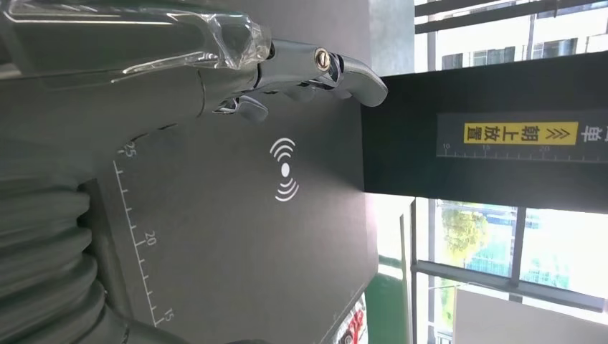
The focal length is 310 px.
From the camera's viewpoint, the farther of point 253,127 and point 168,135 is point 253,127.
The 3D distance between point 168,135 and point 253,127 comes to 7.1 centimetres.
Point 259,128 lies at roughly 24.2 centimetres from the camera.
